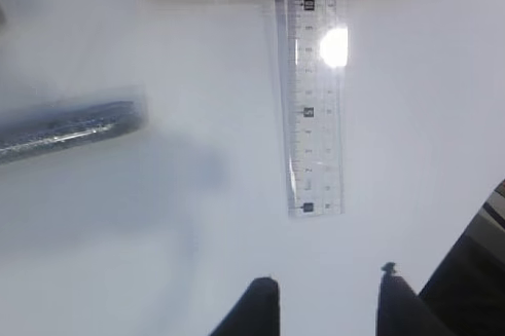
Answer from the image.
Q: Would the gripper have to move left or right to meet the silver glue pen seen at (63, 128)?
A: left
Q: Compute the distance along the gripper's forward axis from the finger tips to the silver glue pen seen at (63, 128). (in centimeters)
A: 11.3
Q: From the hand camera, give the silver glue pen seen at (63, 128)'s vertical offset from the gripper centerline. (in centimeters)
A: up 1.4
